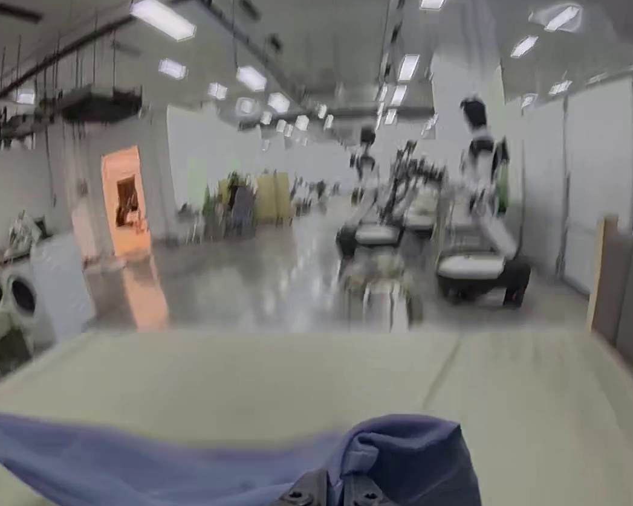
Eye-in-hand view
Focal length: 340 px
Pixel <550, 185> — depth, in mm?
I'd say 3016 mm.
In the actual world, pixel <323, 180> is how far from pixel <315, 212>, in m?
They're about 0.765 m apart.
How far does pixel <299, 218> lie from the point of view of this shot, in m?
The depth is 8.179 m.
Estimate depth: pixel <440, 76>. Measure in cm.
I'd estimate 543.5 cm.
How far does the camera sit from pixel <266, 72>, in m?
Estimated at 7.653 m.
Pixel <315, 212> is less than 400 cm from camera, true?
no
